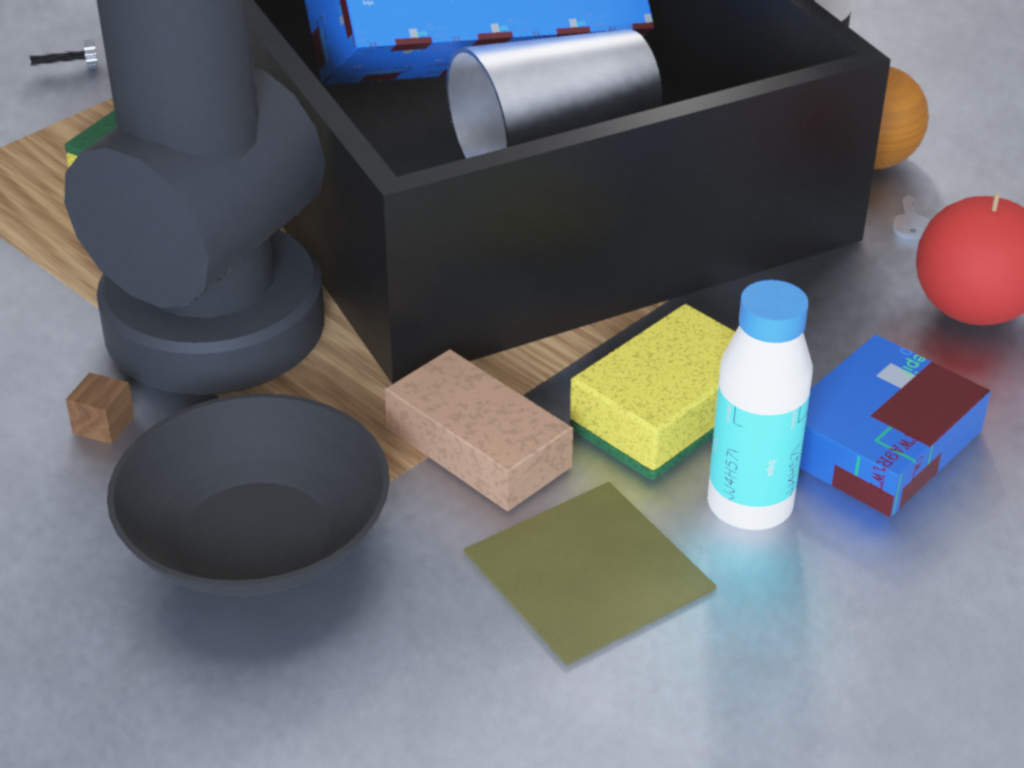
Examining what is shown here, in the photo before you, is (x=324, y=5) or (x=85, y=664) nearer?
(x=85, y=664)

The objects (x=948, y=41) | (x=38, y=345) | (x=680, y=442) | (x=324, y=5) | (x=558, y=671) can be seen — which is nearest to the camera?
(x=558, y=671)

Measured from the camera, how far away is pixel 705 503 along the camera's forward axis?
89.3 cm

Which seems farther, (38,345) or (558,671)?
(38,345)

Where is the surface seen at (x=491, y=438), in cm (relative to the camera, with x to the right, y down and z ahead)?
(-1.0, 2.7, 88.7)

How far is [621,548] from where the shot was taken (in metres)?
0.866

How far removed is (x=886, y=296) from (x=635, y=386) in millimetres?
195

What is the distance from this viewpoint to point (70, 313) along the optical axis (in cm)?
100.9

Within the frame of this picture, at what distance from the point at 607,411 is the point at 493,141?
0.277 metres

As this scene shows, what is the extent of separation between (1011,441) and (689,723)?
25.7 cm

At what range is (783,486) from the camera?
0.866 meters

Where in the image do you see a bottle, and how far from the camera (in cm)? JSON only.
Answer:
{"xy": [761, 409], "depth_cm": 83.1}

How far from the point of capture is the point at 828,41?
39.97 inches

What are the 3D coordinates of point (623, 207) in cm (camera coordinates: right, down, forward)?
(5.9, -9.3, 96.2)

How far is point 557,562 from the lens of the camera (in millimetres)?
858

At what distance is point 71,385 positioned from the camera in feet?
3.153

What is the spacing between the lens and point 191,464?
2.923ft

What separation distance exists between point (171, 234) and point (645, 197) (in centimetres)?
25.0

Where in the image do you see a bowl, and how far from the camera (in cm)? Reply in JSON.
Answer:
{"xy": [248, 493], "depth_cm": 89.2}
